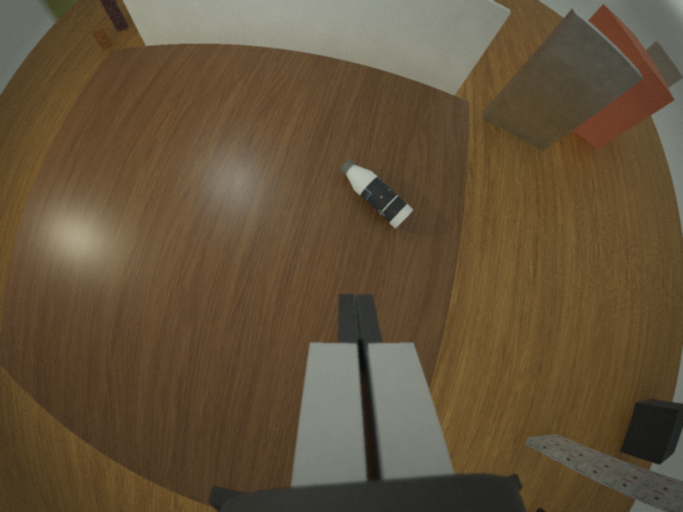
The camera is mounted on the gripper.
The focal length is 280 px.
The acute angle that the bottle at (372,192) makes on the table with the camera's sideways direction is 43 degrees.
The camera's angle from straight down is 11 degrees.
